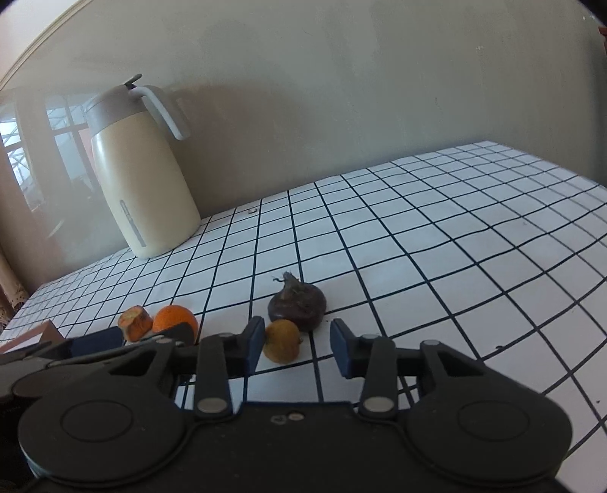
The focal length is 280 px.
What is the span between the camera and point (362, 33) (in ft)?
1.156

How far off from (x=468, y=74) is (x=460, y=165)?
8.78 inches

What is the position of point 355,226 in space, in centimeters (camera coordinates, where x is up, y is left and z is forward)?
(3.2, -6.1, 29.4)

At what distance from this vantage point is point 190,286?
28.9 centimetres

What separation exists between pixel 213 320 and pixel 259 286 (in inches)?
2.03

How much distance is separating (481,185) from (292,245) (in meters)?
0.246

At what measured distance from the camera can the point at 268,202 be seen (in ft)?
1.431

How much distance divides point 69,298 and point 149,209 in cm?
23.7

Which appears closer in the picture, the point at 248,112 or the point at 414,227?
the point at 414,227

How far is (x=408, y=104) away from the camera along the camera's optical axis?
0.415 m

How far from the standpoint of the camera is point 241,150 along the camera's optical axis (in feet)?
1.453

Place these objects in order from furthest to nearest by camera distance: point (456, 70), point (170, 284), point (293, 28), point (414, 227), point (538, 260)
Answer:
point (456, 70), point (293, 28), point (170, 284), point (414, 227), point (538, 260)

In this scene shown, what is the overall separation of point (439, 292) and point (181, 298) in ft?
0.784

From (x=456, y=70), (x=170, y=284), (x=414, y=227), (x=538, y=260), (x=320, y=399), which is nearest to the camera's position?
(x=320, y=399)

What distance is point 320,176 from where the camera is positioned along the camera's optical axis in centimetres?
47.3

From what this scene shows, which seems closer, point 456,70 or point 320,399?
point 320,399

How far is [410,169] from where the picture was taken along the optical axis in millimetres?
394

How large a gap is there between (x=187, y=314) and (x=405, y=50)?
20.11 inches

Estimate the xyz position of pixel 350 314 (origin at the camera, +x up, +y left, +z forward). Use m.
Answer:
(-0.040, -0.037, 0.190)

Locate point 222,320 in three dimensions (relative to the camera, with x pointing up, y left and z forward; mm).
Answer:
(-52, 62, 226)

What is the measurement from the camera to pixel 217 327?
219mm

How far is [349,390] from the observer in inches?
5.55
